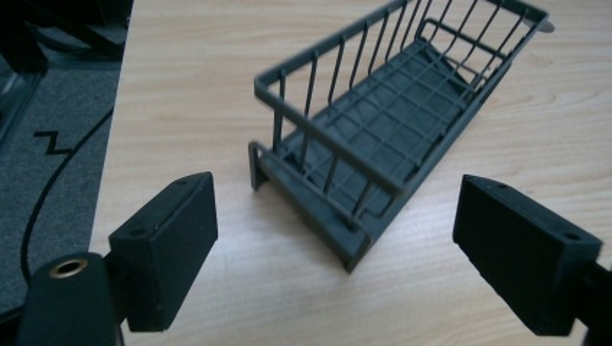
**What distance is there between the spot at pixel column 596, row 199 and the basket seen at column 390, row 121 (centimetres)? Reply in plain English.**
The basket seen at column 390, row 121 lies at a distance from the spot at pixel column 596, row 199 of about 20.6 cm.

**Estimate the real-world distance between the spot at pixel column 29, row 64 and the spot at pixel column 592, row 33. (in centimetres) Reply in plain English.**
From the spot at pixel column 29, row 64 to the spot at pixel column 592, row 33 it is 157.7 cm.

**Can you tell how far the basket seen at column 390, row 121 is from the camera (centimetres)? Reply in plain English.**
The distance between the lens and the basket seen at column 390, row 121 is 24.2 cm.

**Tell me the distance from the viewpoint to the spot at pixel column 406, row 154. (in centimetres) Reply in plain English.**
The camera sees the spot at pixel column 406, row 154 at a depth of 22.2 cm.

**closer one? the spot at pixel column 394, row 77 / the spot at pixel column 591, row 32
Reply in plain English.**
When the spot at pixel column 394, row 77 and the spot at pixel column 591, row 32 are compared by distance to the camera, the closer is the spot at pixel column 394, row 77.

